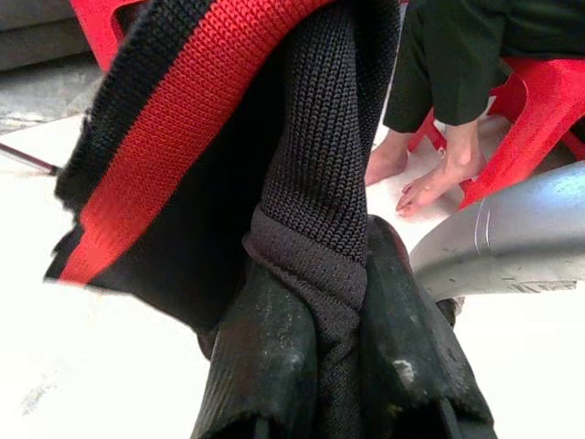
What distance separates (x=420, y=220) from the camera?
916mm

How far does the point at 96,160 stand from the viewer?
67 mm

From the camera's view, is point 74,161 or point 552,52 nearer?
point 74,161

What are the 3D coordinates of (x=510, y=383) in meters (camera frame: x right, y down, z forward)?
(0.432, 0.332, 0.739)

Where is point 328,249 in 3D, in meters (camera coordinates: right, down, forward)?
(0.006, 0.005, 0.064)

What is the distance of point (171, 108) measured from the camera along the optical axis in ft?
0.20

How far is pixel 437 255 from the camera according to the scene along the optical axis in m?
0.39

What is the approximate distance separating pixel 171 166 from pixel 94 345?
2.836 ft

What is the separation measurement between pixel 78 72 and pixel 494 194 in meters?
1.22

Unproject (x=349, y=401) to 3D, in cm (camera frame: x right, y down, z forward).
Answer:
(0.9, 3.0, 6.0)

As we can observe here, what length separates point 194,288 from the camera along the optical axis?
9.2 centimetres

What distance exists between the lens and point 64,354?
0.77m

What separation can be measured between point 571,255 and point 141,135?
309mm

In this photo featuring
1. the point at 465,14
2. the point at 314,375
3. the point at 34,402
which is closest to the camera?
the point at 314,375

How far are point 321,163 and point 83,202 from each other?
0.152ft

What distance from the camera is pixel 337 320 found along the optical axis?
6.2cm

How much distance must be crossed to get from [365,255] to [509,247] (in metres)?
0.30

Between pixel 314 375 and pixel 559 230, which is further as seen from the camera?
pixel 559 230

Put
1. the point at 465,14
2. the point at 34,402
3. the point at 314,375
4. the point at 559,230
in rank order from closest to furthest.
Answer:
the point at 314,375 → the point at 559,230 → the point at 465,14 → the point at 34,402

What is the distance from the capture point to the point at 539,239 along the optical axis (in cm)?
28.6

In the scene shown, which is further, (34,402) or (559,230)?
(34,402)

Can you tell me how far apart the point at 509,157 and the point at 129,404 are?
89.4 cm

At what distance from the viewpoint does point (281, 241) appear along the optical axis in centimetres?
6.6
